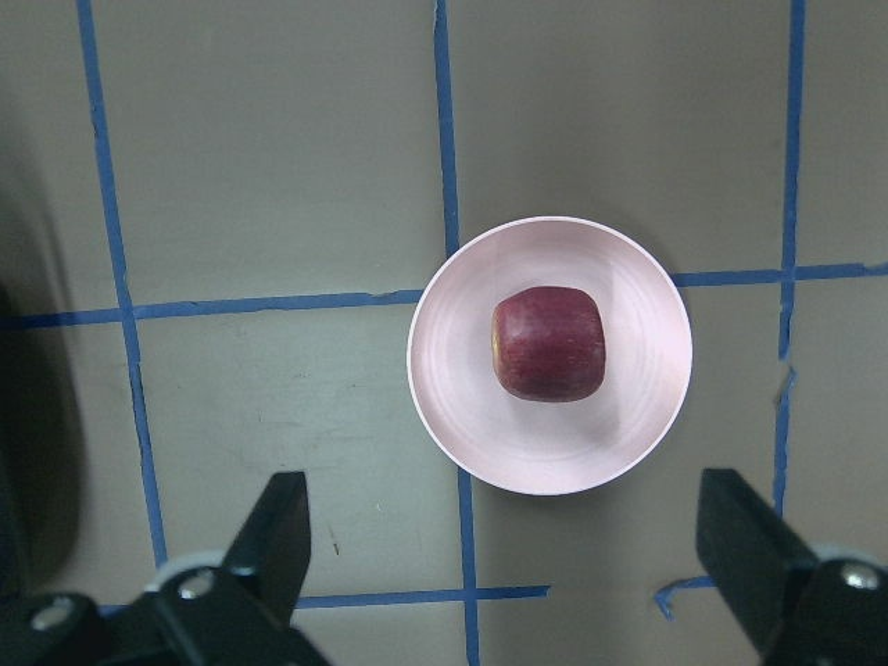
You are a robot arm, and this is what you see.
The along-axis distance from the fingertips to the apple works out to 23.6 centimetres.
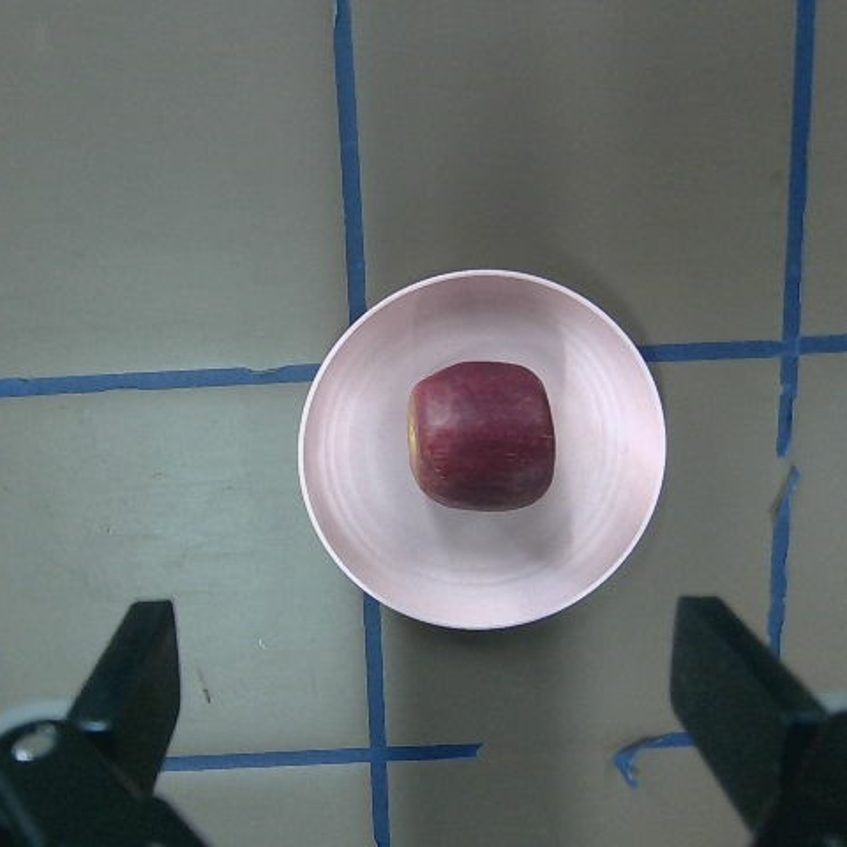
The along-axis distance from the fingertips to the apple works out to 23.0 centimetres.
